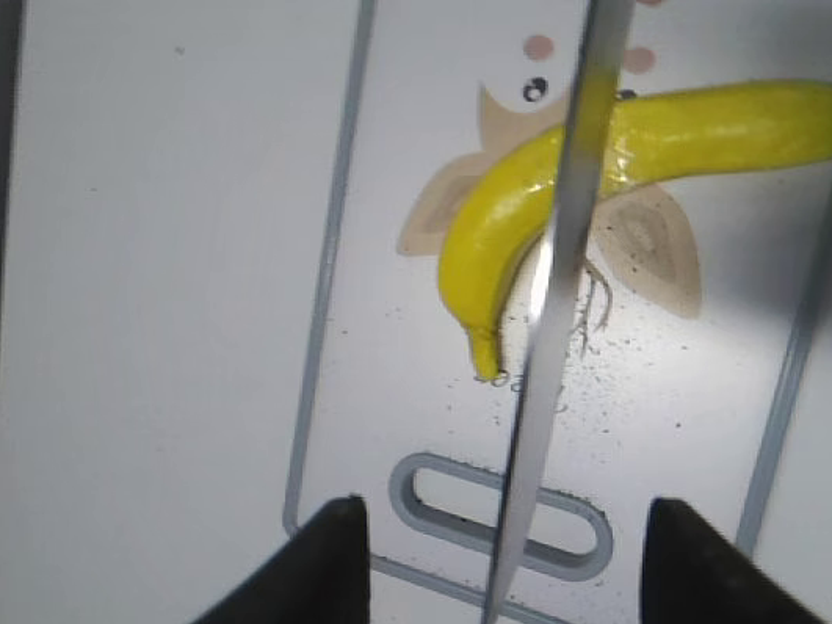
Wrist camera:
the blade near x=557, y=300 offset from gripper (L/R) = 2.6 cm to the right
the blade near x=557, y=300 ahead of fingertips along the tool axis = 22.3 cm
